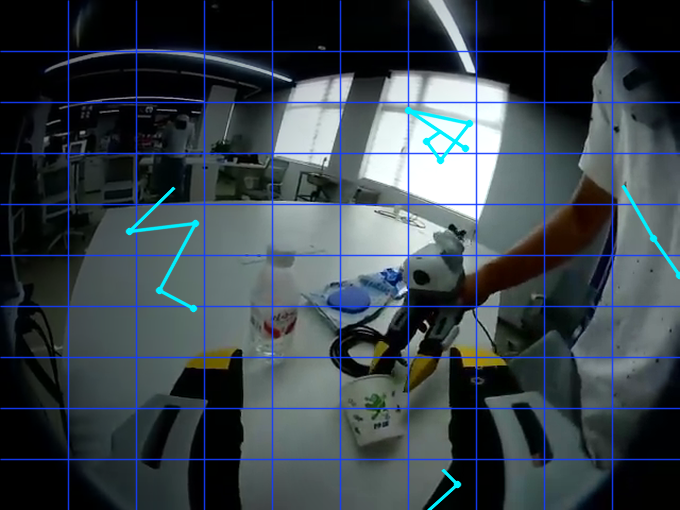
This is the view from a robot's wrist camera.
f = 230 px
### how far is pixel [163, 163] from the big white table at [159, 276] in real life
about 2.47 m

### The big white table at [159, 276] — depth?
about 0.35 m

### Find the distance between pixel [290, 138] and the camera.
about 4.01 m

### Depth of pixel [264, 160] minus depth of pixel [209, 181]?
about 0.91 m

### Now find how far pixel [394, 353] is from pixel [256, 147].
about 5.70 m

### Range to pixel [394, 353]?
about 0.27 m

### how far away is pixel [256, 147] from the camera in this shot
about 4.75 m

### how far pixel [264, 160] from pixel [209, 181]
about 1.20 m

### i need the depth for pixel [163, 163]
about 1.77 m

